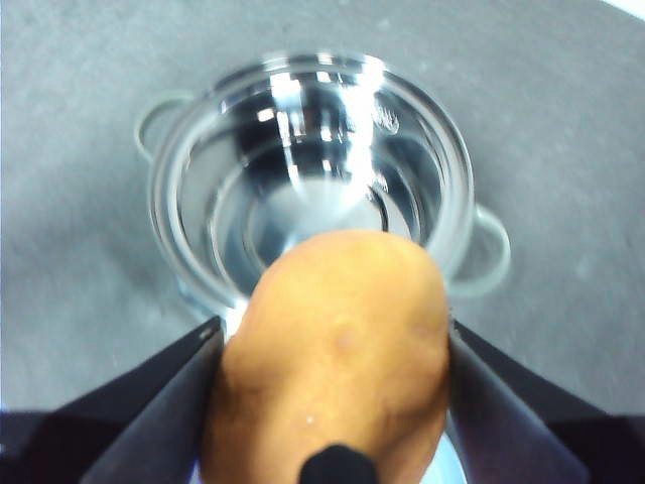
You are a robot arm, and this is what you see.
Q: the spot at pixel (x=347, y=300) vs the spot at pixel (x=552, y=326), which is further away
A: the spot at pixel (x=552, y=326)
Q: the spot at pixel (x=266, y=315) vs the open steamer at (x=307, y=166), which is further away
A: the open steamer at (x=307, y=166)
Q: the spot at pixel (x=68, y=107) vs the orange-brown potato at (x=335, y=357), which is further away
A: the spot at pixel (x=68, y=107)
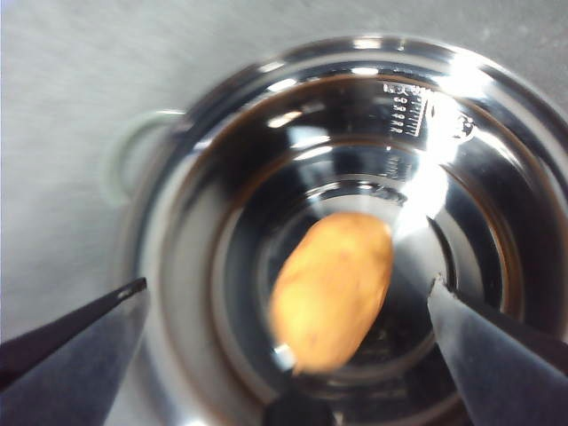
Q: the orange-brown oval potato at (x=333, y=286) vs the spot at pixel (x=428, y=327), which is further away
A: the spot at pixel (x=428, y=327)
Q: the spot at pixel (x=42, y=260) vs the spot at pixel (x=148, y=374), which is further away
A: the spot at pixel (x=42, y=260)
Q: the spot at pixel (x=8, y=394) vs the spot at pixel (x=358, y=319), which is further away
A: the spot at pixel (x=358, y=319)
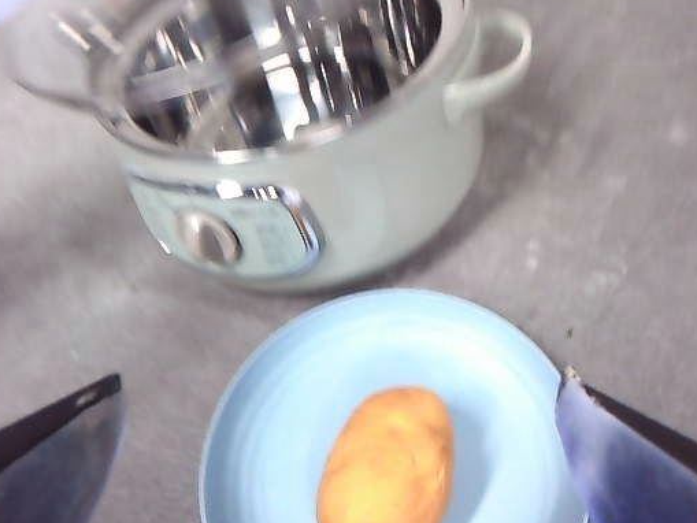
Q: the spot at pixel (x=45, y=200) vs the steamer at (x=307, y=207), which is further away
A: the spot at pixel (x=45, y=200)
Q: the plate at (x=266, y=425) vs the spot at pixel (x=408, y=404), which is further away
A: the plate at (x=266, y=425)
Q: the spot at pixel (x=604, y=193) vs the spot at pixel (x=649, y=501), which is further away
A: the spot at pixel (x=604, y=193)
